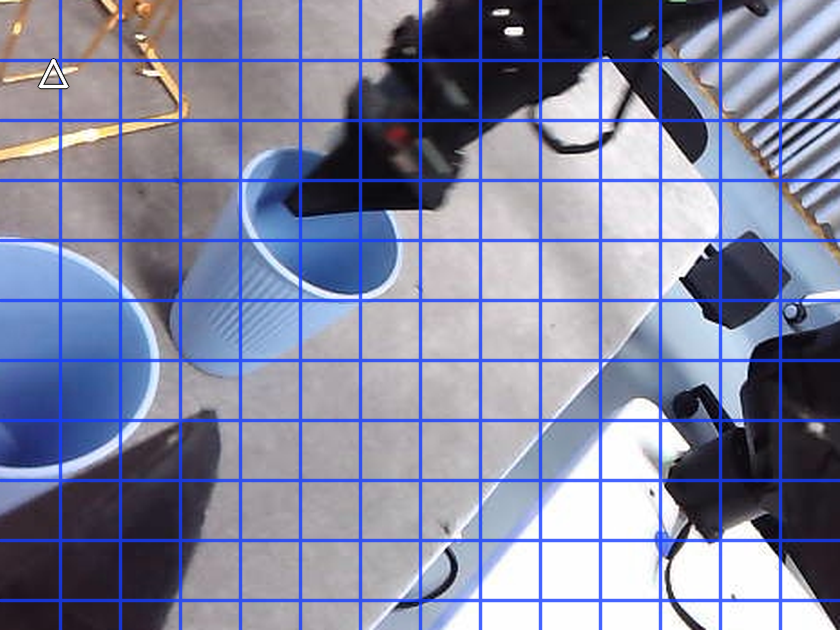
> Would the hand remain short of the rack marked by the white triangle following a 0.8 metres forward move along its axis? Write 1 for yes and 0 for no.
0
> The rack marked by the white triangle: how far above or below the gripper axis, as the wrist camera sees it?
0.012 metres up
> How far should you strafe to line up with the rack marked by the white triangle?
0.245 metres left
